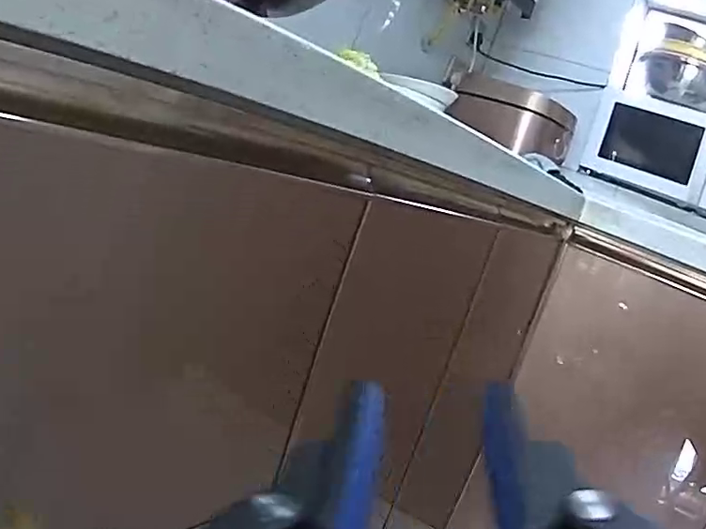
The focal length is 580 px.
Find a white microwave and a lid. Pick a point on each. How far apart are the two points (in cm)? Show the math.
White microwave: pixel (661, 149), depth ≈ 141.5 cm
Lid: pixel (473, 85), depth ≈ 138.2 cm
Difference across the image ≈ 51.8 cm
Depth difference = 141.5 − 138.2 = 3.3 cm
Total distance = √(difference across the image² + depth difference²) = √(51.8² + 3.3²) = 51.9 cm
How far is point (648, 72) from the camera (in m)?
1.444
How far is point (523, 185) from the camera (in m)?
0.701
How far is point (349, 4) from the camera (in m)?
1.139
